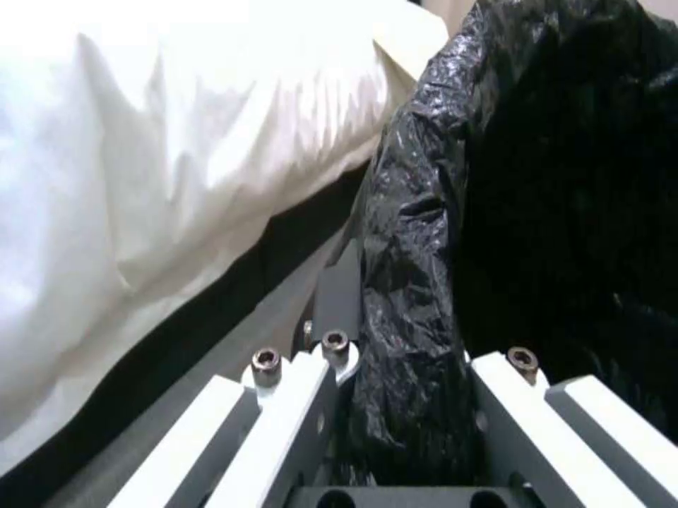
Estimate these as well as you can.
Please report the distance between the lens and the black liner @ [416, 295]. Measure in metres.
~0.099 metres
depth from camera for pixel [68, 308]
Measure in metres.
~0.252 metres
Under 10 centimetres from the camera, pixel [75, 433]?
no
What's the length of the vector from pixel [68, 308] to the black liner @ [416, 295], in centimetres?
~27.1 centimetres
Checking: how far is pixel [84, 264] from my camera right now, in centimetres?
~26.3 centimetres
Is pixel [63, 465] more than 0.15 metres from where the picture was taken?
yes
